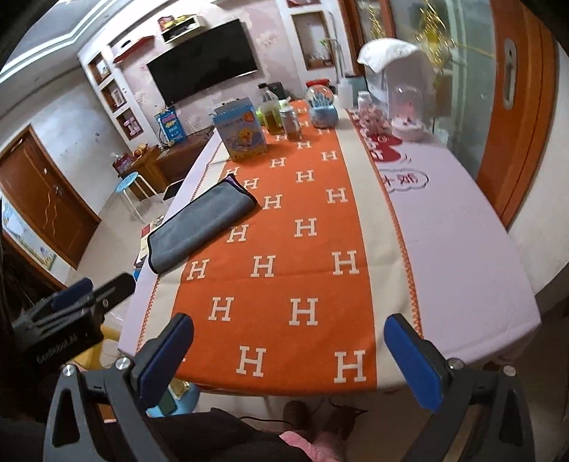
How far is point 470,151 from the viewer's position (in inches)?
21.75

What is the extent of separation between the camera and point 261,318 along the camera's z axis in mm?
348

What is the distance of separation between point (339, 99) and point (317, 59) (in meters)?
1.423

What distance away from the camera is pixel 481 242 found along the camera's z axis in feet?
1.041

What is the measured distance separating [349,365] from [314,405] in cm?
78.9

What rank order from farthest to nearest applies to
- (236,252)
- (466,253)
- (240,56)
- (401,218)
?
1. (240,56)
2. (236,252)
3. (401,218)
4. (466,253)

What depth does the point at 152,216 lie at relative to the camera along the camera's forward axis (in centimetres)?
215.4

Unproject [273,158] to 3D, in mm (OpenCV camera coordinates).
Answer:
(-33, -225, 672)

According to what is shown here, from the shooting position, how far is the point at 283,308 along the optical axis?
351 millimetres

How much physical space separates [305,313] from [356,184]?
31.8 cm

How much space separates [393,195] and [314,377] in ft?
1.279

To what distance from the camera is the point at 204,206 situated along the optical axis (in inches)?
22.88

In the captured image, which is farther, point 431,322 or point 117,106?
point 117,106

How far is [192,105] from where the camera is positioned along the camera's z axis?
214.1 centimetres

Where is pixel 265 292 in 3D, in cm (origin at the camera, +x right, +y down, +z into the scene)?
(-3.3, 10.5, 37.9)

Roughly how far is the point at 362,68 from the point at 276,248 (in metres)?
1.669

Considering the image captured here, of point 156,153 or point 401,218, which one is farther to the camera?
point 156,153

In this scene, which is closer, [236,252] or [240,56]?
[236,252]

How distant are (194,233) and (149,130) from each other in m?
2.578

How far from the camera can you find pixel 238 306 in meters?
0.372

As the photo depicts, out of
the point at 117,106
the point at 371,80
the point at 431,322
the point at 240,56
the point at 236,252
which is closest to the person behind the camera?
the point at 431,322

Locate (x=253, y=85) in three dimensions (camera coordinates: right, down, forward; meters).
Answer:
(-0.329, -1.527, 2.003)

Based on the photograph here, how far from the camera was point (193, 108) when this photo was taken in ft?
7.124
